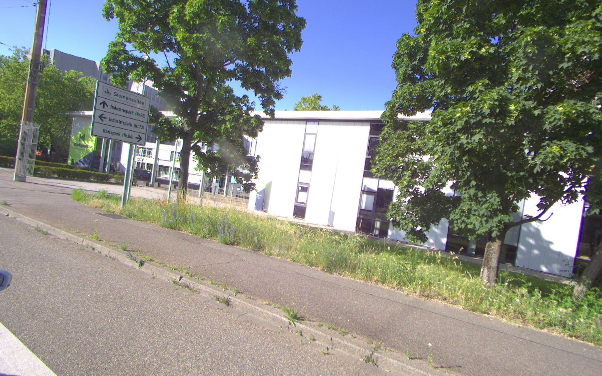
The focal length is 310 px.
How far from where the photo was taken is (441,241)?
19.2 m

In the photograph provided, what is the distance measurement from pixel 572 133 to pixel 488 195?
195 cm

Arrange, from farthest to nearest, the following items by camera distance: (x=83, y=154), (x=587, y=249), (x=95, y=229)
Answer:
(x=83, y=154), (x=587, y=249), (x=95, y=229)

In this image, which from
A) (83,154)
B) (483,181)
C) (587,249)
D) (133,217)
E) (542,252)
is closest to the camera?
(483,181)

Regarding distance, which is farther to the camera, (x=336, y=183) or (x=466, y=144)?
(x=336, y=183)

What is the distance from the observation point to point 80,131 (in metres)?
45.4

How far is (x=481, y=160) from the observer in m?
5.52

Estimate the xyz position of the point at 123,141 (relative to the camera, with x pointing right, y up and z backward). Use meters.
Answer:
(-6.41, 1.92, -11.11)

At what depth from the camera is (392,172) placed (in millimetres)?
9200

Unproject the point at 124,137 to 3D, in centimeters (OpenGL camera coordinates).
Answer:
(-640, 203, -1112)

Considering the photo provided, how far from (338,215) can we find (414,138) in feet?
39.9

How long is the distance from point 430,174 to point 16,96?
181ft

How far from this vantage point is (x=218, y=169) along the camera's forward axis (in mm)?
17794

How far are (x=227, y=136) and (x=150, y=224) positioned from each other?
6.87 meters

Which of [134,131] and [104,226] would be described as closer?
[104,226]

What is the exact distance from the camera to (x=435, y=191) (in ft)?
31.6

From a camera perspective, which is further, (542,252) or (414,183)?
(542,252)

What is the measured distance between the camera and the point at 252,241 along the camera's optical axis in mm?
7880

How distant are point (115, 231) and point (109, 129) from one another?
4899 mm

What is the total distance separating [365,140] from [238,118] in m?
11.5

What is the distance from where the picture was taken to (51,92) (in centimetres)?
4352

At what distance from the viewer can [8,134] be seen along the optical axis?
4551cm

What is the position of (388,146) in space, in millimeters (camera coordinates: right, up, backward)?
(2696, 1515, -9682)
